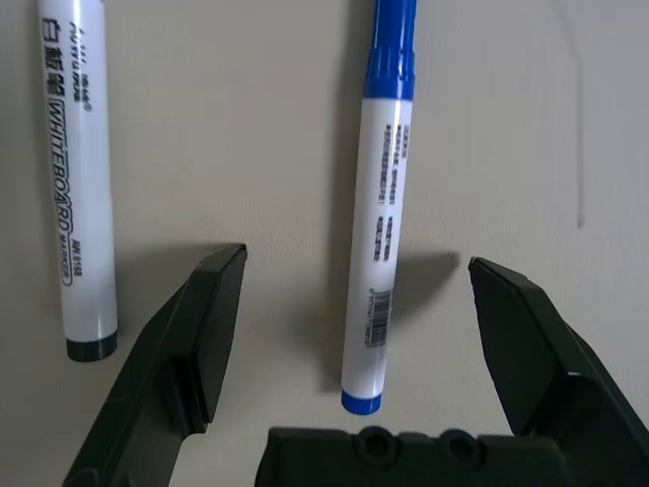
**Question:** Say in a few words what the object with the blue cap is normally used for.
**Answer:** Writing on whiteboards

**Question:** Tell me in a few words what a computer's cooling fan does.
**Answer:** Keeps components from overheating

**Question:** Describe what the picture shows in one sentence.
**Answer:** Two white markers, one with a blue cap and one with a dark end, lie on a pale surface near the black fingers of a gripper.

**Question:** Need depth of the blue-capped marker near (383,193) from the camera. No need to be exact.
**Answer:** 5 inches.

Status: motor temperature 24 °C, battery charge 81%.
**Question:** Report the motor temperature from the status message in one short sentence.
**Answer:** The motor temperature is 24 °C.

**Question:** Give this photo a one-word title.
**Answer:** Markers

